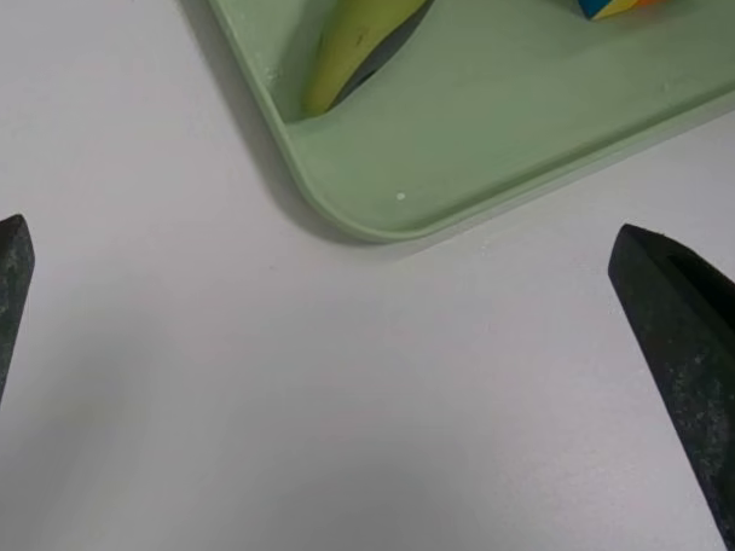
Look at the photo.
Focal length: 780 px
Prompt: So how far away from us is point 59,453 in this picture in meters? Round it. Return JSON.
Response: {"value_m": 0.22}

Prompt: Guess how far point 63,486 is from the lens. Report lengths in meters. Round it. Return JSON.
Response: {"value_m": 0.22}

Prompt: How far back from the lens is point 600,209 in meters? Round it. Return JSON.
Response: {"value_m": 0.30}

